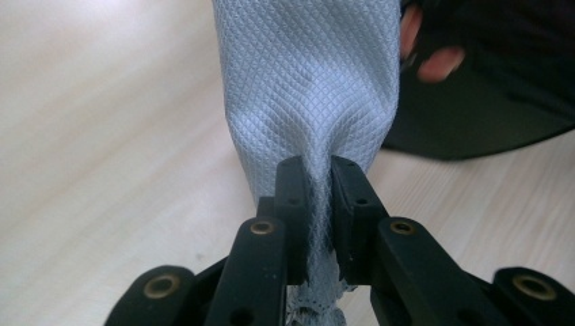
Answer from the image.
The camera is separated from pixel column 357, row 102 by 99 mm.
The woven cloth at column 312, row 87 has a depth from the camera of 99 mm.
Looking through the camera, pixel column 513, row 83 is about 147 mm away.
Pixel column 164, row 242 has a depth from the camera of 174 mm.
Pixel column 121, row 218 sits 175 mm from the camera.
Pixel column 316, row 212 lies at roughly 93 mm from the camera.
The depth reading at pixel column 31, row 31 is 207 mm.
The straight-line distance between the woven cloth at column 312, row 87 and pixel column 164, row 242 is 132 mm.
